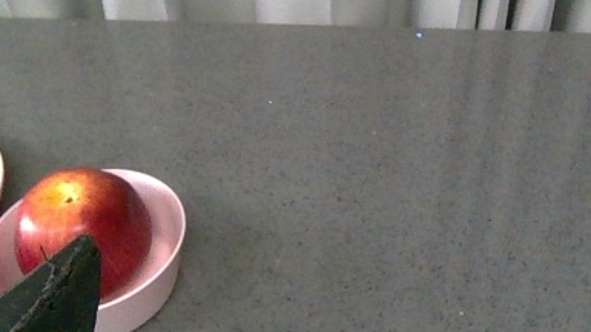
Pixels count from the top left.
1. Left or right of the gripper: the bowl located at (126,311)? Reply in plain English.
With respect to the fingers, the bowl located at (126,311) is located on the left.
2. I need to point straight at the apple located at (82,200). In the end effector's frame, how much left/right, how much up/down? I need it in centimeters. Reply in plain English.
The sideways and vertical offset from the gripper's axis to the apple located at (82,200) is 13.2 centimeters left and 14.2 centimeters down.
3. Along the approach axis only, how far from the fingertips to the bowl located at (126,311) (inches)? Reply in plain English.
Counting only the direction the gripper points, the bowl located at (126,311) is ahead of the jaw tips by 6.6 inches.
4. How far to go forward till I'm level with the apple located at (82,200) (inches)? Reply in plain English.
The axial distance from the jaws to the apple located at (82,200) is 7.6 inches.
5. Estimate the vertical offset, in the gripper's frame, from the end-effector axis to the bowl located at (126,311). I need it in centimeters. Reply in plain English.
The up/down move of the end effector in its own frame that lines it up with the bowl located at (126,311) is 19.9 centimeters down.
